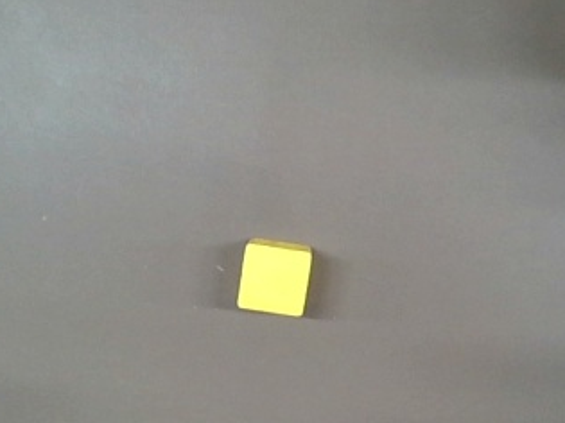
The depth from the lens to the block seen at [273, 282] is 0.515 meters.
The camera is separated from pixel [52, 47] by 0.566 meters.
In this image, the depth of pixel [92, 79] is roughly 0.566 meters.
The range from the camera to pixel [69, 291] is 0.575 meters.
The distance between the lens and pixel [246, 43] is 0.558 meters.
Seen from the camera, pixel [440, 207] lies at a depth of 0.555 meters.
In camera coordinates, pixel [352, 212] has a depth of 0.559 meters.
